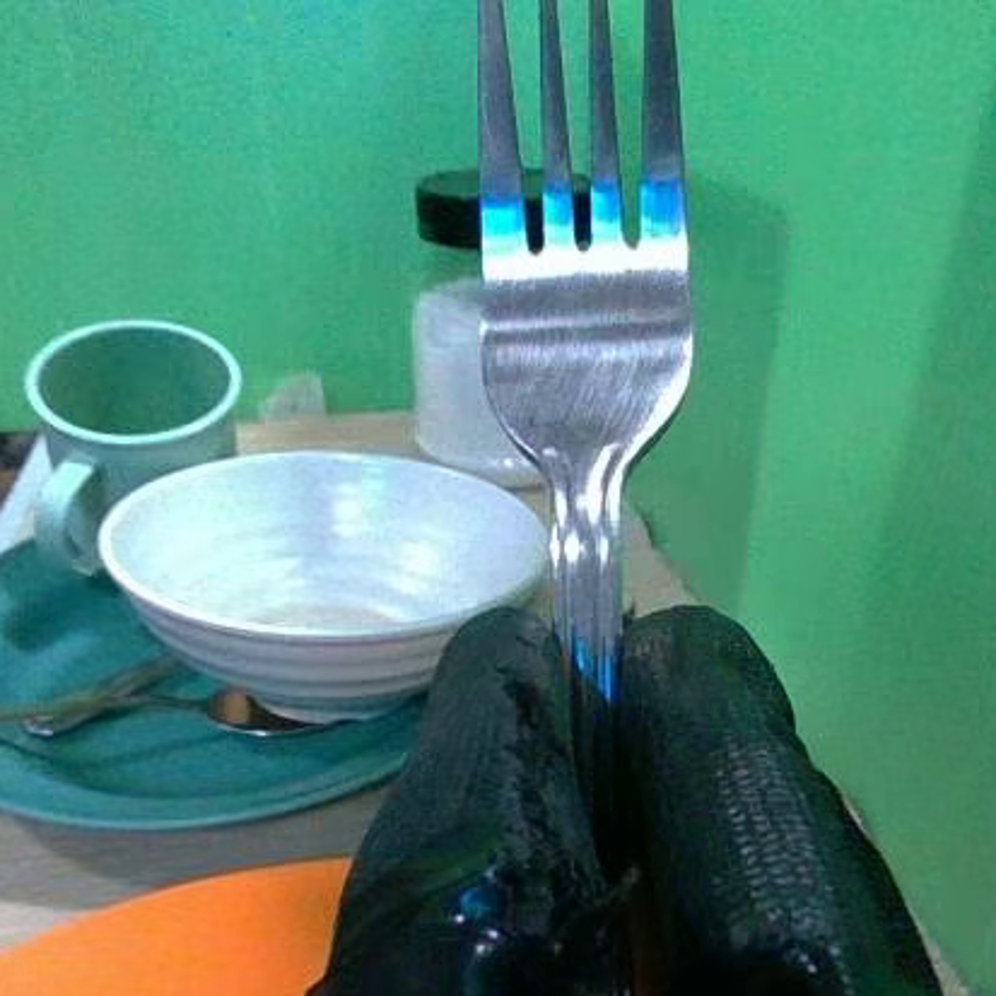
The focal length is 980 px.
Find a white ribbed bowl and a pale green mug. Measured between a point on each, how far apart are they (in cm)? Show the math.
White ribbed bowl: at (309, 577), depth: about 34.8 cm
Pale green mug: at (133, 399), depth: about 39.5 cm
Difference across the image: about 10.9 cm
Depth difference = 39.5 - 34.8 = 4.7 cm
Distance = sqrt(difference across the image^2 + depth difference^2) = sqrt(10.9^2 + 4.7^2) = 11.9 cm
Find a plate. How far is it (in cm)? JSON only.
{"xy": [25, 633], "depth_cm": 35.3}
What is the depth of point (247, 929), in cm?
24.7
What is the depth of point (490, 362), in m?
0.112
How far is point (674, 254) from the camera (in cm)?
11.2
